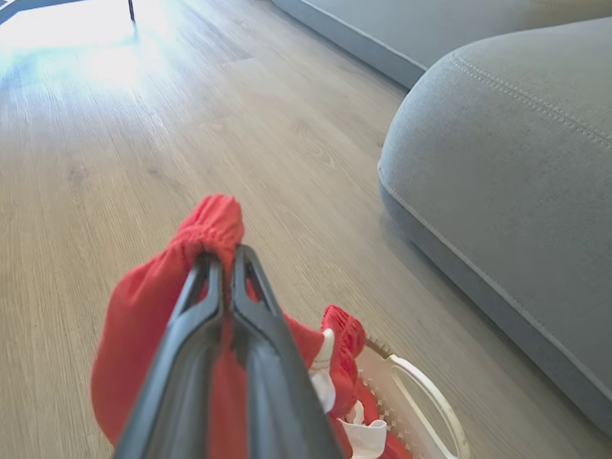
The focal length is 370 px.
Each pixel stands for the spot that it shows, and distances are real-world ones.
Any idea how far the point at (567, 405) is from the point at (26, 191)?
985 millimetres.
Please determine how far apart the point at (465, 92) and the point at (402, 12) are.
620 millimetres.
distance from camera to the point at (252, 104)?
977 millimetres.
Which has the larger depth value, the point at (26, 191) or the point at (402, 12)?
The point at (402, 12).
